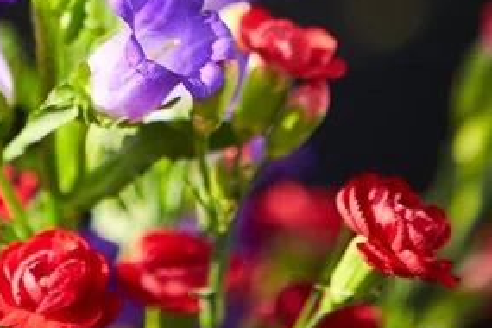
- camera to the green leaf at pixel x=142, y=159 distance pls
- roughly 496 millimetres
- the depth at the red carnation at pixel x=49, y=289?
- roughly 462 millimetres
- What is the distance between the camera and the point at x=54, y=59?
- roughly 486 millimetres
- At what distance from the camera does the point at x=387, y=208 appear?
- roughly 479 millimetres
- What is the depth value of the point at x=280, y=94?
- roughly 502 millimetres
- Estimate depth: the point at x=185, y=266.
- roughly 515 millimetres
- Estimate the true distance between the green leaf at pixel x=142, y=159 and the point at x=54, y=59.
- roughly 38 millimetres
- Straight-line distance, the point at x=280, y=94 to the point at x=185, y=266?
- roughly 57 millimetres
